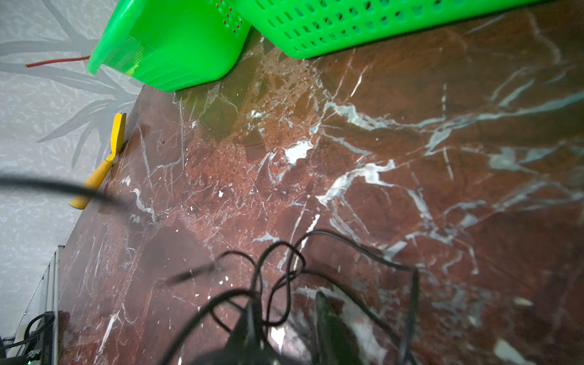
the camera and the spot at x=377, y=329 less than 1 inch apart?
No.

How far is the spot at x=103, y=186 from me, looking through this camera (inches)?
16.9 inches.

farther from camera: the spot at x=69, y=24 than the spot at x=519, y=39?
Yes.

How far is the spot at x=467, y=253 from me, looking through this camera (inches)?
2.9 inches.

